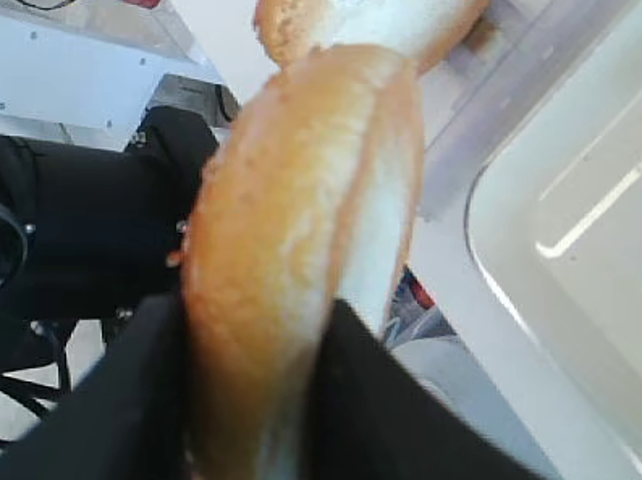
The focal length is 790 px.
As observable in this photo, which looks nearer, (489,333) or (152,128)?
(489,333)

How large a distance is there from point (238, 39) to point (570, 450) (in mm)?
257

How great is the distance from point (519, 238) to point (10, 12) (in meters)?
0.74

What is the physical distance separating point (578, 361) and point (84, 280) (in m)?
0.25

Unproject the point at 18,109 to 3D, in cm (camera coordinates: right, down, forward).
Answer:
(-36.9, -15.9, 93.0)

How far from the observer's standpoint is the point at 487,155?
1.032 feet

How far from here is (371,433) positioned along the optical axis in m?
0.08

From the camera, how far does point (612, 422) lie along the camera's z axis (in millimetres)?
265

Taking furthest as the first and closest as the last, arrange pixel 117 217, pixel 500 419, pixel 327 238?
pixel 500 419 → pixel 117 217 → pixel 327 238

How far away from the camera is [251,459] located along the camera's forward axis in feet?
0.36

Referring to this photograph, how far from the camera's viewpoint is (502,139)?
0.941 ft

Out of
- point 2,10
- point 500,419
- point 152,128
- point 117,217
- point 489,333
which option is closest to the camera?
point 489,333

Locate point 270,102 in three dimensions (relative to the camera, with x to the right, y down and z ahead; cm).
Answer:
(-0.7, -2.0, 11.6)

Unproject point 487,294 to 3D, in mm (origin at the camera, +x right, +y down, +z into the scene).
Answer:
(64, 21, 318)

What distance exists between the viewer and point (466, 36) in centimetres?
32.1

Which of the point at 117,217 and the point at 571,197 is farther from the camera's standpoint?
the point at 117,217

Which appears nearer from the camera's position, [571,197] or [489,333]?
[571,197]

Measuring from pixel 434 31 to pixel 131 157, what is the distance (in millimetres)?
199

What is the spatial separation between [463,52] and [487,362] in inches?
4.86

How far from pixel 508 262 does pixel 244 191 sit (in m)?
0.21

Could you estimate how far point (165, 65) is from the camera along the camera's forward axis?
1009mm

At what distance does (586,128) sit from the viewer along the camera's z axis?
0.935 ft

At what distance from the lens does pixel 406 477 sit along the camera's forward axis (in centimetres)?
7.4
